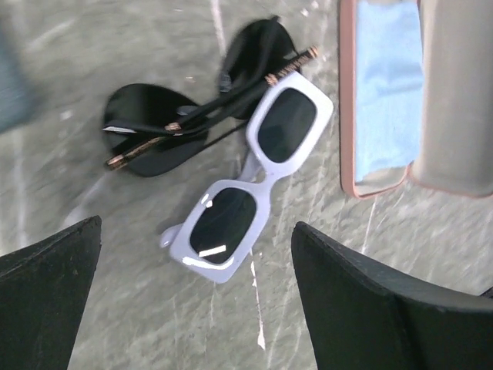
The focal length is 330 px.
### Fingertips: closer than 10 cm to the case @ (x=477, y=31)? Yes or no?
no

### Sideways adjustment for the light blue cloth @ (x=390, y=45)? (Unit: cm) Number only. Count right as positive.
14.6

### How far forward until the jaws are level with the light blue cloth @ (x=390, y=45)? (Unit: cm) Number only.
16.8

